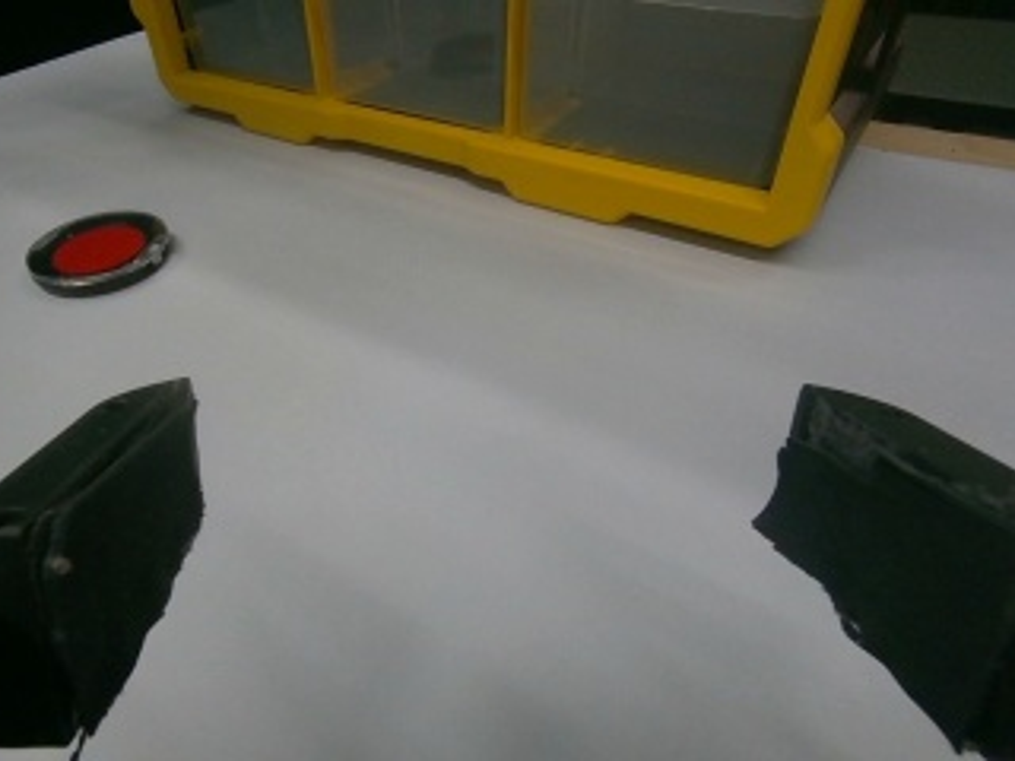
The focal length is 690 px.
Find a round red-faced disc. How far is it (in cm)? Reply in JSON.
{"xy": [103, 252], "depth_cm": 30.2}
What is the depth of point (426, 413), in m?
0.23
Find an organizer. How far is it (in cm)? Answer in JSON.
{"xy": [674, 112], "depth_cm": 27.7}
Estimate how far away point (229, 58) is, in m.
0.41
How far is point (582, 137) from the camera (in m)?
0.31
